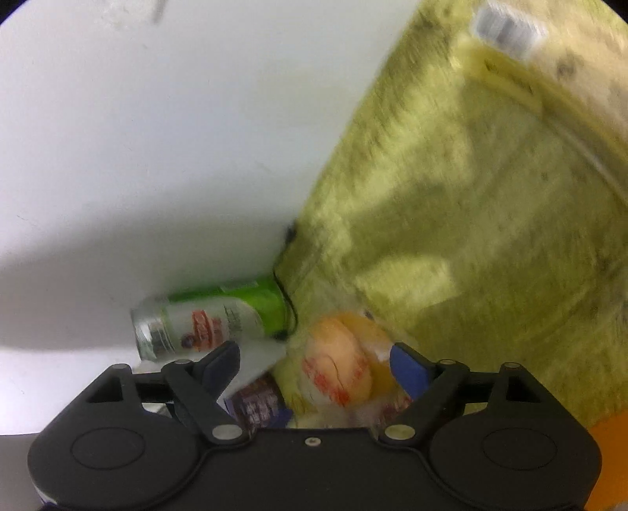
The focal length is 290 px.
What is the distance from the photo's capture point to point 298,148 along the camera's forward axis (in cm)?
19.7

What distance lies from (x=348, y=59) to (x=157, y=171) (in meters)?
0.139

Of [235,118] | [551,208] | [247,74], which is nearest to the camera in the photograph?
[551,208]

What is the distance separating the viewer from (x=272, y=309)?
0.973ft

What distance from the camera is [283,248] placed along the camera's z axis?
300 millimetres

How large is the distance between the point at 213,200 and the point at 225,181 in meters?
0.020

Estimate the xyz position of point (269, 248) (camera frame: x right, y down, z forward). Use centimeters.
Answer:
(-4.5, -2.8, 28.9)

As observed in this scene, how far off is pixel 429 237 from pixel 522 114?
0.287 feet

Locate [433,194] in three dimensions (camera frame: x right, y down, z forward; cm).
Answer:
(6.6, -4.6, 15.1)

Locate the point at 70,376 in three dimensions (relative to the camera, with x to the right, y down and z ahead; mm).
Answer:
(-381, 156, 320)

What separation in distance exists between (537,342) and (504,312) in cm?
2.4

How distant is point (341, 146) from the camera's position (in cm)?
20.6

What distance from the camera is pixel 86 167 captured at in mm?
128

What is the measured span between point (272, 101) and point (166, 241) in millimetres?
137

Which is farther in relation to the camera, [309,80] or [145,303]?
[145,303]

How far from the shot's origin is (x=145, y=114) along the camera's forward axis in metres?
0.125

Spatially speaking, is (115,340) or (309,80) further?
(115,340)

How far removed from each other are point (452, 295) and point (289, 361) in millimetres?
229

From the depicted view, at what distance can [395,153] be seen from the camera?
6.58 inches

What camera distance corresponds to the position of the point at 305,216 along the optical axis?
0.260 meters

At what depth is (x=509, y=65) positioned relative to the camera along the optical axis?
6.9cm

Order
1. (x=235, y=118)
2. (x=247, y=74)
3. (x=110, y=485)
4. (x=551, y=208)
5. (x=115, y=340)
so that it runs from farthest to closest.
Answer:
(x=115, y=340)
(x=235, y=118)
(x=247, y=74)
(x=551, y=208)
(x=110, y=485)
